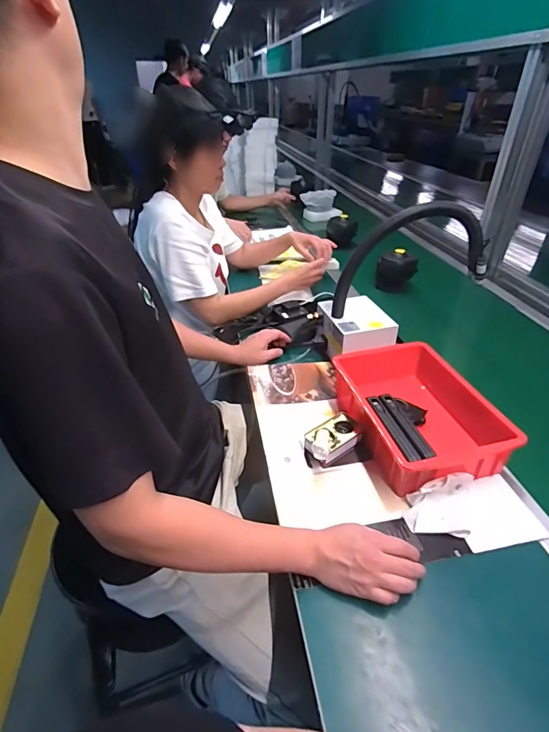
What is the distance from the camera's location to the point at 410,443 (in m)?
0.587

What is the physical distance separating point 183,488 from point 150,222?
0.683 meters

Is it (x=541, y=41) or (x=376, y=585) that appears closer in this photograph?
(x=376, y=585)

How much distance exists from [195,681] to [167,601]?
15.23 inches

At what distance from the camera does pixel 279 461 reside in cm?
65.5

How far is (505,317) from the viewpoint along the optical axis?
4.100 feet

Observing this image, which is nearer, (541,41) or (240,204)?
(541,41)

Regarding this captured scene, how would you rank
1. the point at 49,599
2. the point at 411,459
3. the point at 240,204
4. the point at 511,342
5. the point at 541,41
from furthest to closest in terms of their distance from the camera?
1. the point at 240,204
2. the point at 511,342
3. the point at 49,599
4. the point at 541,41
5. the point at 411,459

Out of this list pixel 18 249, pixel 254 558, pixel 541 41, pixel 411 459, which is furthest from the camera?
pixel 541 41

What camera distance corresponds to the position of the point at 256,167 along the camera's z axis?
6.358 feet

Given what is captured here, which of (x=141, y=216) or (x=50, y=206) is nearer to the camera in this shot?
(x=50, y=206)

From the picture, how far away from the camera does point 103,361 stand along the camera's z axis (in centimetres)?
35.1

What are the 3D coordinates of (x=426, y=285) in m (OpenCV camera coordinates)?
(0.546, -0.290, 1.398)

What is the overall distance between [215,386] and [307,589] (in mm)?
737

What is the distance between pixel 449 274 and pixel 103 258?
4.066ft

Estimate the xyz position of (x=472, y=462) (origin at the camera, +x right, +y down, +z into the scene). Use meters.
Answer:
(0.311, 0.151, 0.612)

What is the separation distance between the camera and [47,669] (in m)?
1.014

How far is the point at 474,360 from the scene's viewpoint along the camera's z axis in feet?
4.492

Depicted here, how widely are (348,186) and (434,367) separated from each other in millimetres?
2238

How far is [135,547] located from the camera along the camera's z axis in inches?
14.97

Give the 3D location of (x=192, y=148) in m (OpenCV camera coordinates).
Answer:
(-0.198, -0.523, 0.934)

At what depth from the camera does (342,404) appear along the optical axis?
30.25 inches

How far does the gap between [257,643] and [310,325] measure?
64.4cm
